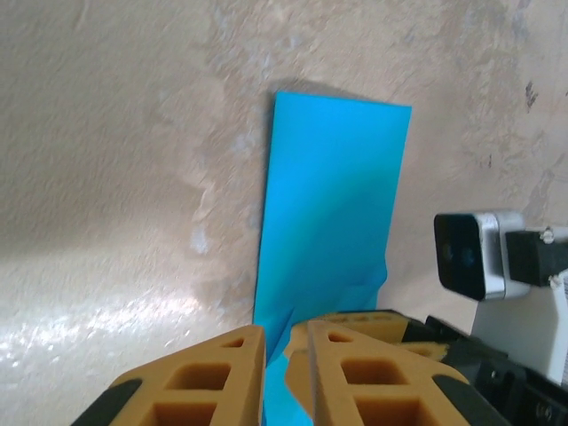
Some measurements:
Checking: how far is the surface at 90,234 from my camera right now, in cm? 10.6 centimeters
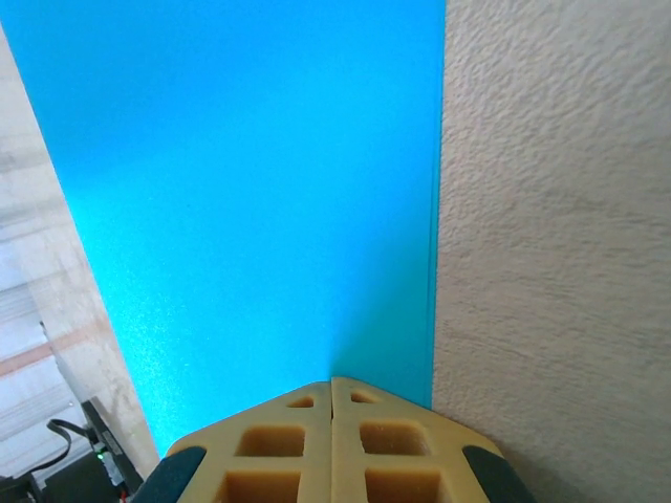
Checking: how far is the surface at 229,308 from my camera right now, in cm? 11.5 centimeters
